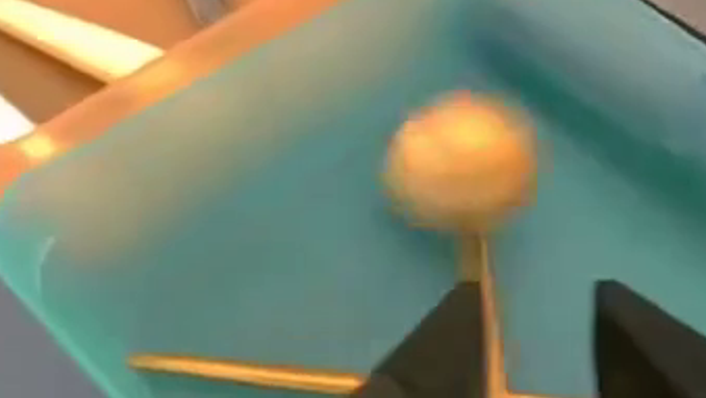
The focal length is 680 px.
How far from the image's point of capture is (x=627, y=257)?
23.0cm

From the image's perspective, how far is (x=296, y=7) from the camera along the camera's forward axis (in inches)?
8.11

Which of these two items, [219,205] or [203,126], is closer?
[203,126]

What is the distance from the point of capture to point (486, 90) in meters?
0.261

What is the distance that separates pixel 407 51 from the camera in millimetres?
242

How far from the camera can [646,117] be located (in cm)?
23.4

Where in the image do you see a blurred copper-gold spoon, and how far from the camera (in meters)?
(465, 159), 0.213 meters

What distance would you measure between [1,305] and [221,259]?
63mm

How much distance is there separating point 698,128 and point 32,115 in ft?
0.766

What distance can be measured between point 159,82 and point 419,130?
3.15 inches

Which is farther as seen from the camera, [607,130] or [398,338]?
[607,130]

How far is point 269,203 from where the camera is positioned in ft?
0.769

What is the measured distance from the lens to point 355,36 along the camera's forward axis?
0.726 feet

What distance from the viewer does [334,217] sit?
0.767 ft

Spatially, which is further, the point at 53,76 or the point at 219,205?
the point at 53,76

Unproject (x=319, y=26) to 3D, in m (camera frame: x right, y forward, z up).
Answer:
(-0.009, 0.210, 0.052)

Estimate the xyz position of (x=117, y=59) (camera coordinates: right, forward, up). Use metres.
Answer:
(-0.081, 0.257, 0.049)

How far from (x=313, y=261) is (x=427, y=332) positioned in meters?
0.141
